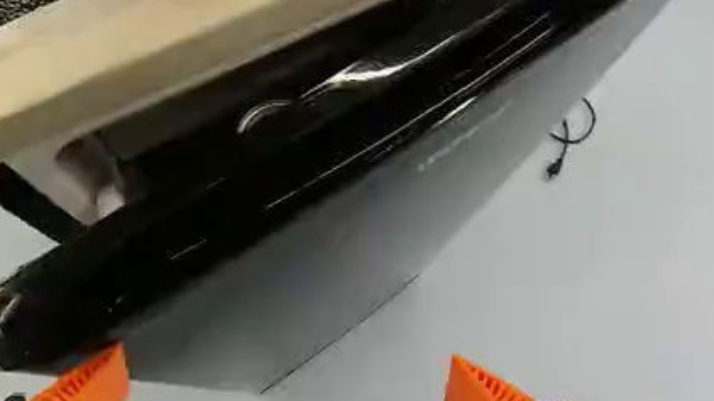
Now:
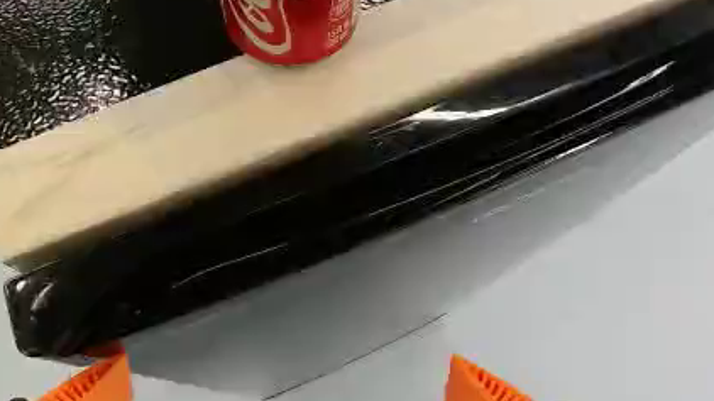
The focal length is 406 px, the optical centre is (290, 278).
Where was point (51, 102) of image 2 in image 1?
out of view
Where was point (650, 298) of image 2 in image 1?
[614, 251]
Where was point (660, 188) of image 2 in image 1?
[621, 145]
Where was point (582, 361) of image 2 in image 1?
[551, 314]
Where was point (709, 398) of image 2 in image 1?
[674, 342]
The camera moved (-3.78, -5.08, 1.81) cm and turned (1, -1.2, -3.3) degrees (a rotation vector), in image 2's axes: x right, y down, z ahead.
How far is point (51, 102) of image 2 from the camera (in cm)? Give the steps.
Match in image 1: out of view, so can't triangulate
Depth ≈ 18.4 cm
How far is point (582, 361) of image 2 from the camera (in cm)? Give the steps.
Match in image 1: (551, 314)
Lens distortion: small
Without the rotation = (551, 314) rotated by (-1, 1.2, 3.3) degrees = (561, 337)
Disparity in y = 337 - 361 = -24 px
Pixels from centre = 337 - 278 = 59 px
Depth = (focal length · move down - pixels from centre · move ahead) / disparity = (406 · (-5.08) - 59 · 1.81) / (-24) = (-2062.48 - 106.79) / (-24) = -2169.27 / (-24) = 90.4 cm
